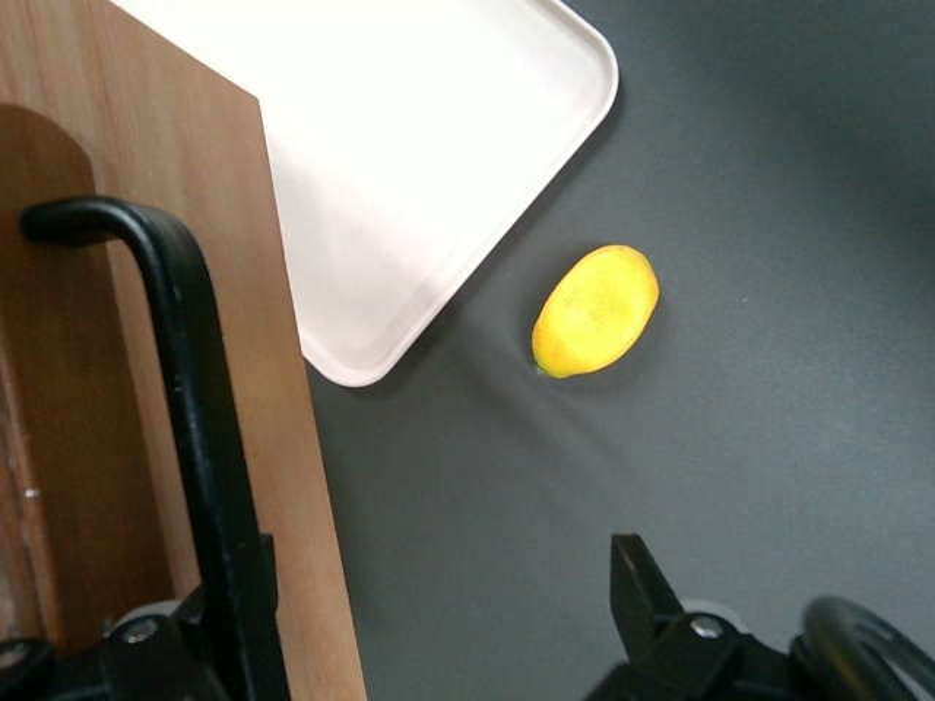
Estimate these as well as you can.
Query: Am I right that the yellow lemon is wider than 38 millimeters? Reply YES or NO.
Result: YES.
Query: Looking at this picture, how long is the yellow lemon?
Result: About 85 millimeters.
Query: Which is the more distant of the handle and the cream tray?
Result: The cream tray.
